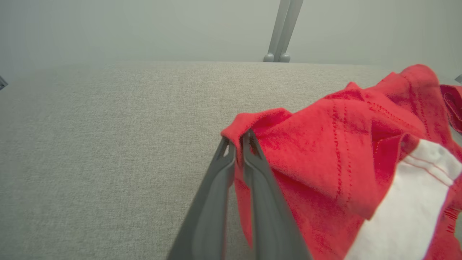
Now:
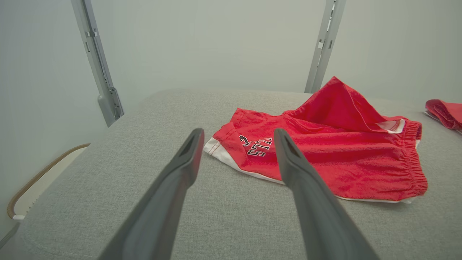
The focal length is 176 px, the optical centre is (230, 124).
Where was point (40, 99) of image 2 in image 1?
out of view
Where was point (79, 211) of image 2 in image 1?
out of view
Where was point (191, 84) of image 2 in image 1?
[104, 43]
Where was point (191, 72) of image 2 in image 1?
[97, 24]
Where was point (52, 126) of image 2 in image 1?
out of view
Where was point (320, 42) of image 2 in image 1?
out of view
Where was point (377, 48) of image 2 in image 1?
out of view
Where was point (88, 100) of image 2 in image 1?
out of view
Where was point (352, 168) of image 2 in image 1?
out of view
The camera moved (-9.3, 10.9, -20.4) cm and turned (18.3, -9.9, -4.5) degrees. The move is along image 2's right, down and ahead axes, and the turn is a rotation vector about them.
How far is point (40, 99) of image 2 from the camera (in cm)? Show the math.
Match in image 1: out of view, so can't triangulate
Depth ≈ 50.0 cm
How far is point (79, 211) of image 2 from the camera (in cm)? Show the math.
Match in image 1: out of view, so can't triangulate
Depth ≈ 21.4 cm
